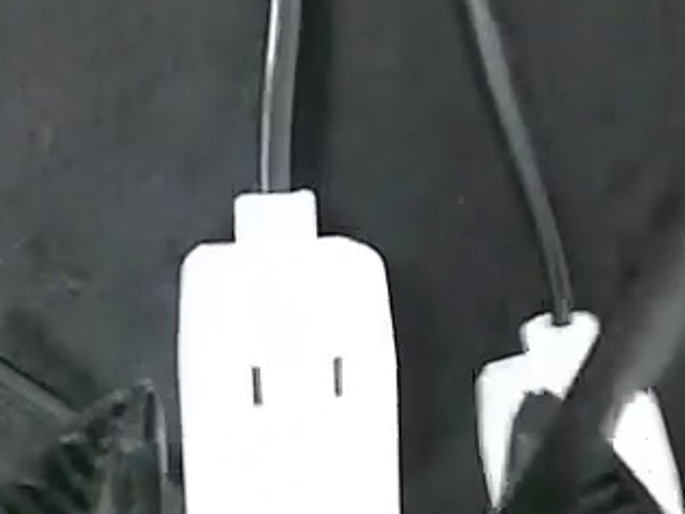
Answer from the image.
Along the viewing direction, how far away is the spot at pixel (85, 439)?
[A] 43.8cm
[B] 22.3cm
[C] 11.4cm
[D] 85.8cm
C
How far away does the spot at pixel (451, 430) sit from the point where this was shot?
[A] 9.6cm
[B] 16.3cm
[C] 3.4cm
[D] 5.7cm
B
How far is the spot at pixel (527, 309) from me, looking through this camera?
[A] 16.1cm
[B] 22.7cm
A
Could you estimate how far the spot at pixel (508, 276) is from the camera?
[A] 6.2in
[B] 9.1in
A
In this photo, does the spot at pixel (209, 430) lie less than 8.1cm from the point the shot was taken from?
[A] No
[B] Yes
A
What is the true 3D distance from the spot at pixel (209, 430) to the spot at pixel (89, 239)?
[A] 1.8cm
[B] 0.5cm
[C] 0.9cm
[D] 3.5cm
D
